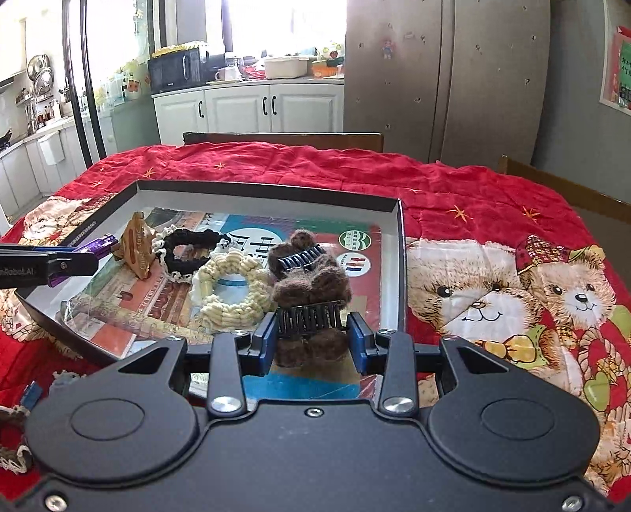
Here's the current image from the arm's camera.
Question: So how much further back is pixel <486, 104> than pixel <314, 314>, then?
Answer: Approximately 83.7 cm.

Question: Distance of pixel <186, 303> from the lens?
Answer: 20.8 cm or so.

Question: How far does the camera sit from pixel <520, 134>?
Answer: It's roughly 99.5 cm from the lens.

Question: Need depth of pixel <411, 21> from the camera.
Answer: Its depth is about 85.7 cm.

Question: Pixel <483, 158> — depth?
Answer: Maybe 110.6 cm.

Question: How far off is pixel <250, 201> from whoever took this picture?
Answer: Its depth is about 29.9 cm.

